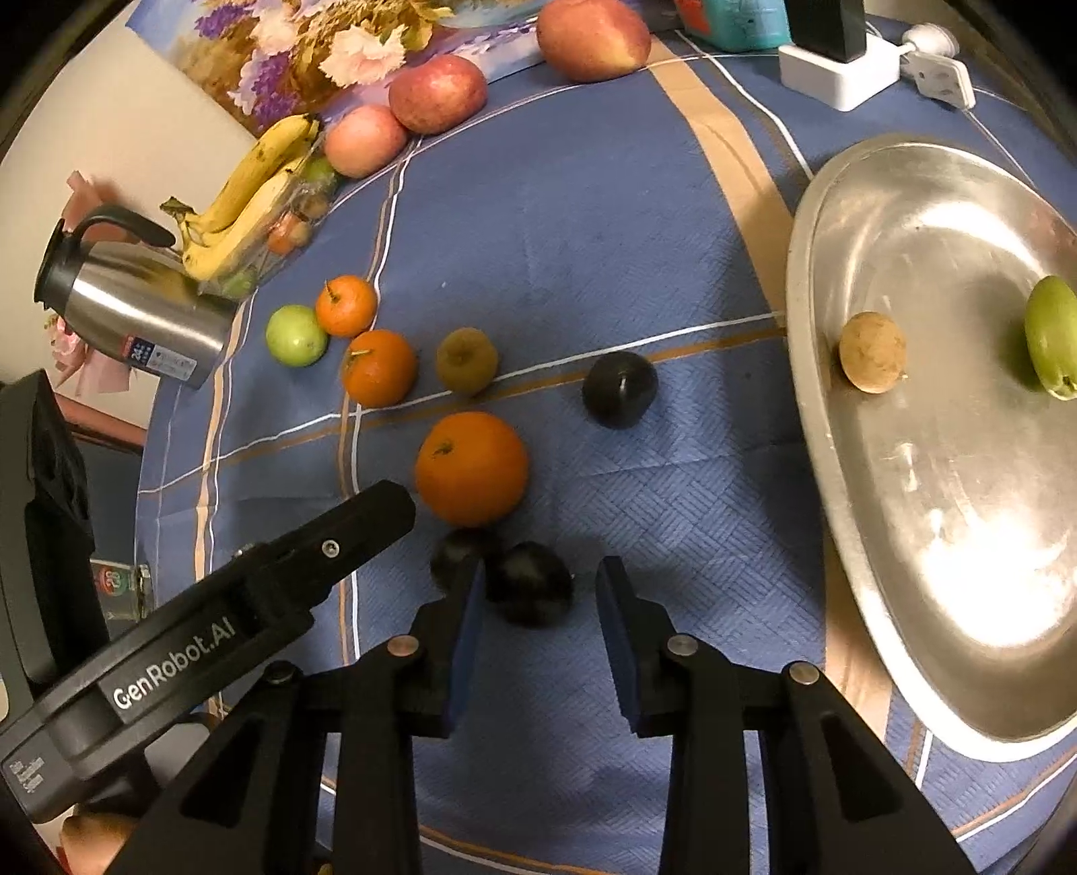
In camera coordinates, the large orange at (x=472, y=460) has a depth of 12.8 centimetres.
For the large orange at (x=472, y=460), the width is 3.8 centimetres.
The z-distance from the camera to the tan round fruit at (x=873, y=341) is 8.7 centimetres.
